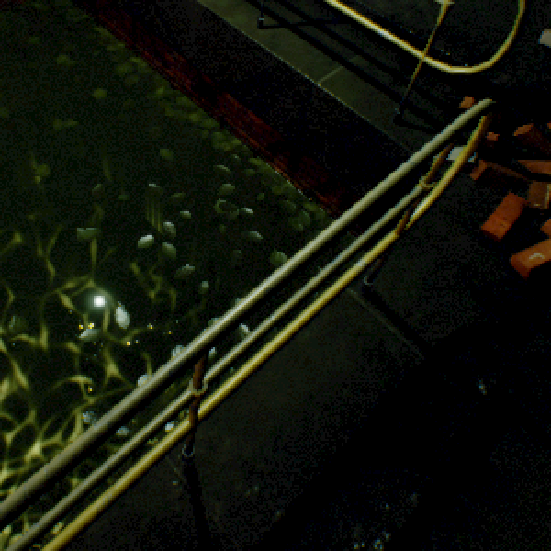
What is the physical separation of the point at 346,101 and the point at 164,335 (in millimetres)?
4893

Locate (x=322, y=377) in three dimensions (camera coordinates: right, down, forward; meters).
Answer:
(0.19, 0.46, 3.05)

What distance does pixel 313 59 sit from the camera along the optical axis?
4134 millimetres

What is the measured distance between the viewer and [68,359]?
7.93 metres

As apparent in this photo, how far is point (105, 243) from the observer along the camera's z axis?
8.36 meters

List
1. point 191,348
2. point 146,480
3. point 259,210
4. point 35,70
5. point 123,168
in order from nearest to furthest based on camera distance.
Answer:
point 191,348
point 146,480
point 259,210
point 35,70
point 123,168

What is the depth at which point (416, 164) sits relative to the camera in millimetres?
2037

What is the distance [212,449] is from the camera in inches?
111

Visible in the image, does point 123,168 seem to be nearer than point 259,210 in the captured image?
No

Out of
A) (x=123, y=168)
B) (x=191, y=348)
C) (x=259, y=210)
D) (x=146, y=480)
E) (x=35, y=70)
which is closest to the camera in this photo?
(x=191, y=348)

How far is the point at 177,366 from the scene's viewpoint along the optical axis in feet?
5.18

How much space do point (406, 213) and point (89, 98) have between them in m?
5.72

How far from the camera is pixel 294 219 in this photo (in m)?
4.92

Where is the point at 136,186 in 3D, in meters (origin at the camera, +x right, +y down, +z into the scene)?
(-1.90, -1.20, 7.74)

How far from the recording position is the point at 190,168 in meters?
6.28

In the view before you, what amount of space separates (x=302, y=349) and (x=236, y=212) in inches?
79.5

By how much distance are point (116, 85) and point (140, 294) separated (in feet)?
9.95

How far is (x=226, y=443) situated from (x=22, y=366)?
5.89m

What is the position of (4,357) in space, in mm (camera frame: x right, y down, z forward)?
(-3659, 1097, 7743)

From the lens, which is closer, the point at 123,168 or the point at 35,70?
the point at 35,70

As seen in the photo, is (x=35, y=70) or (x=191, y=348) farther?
(x=35, y=70)

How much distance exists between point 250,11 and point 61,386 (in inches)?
220

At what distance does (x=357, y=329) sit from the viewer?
3201 millimetres
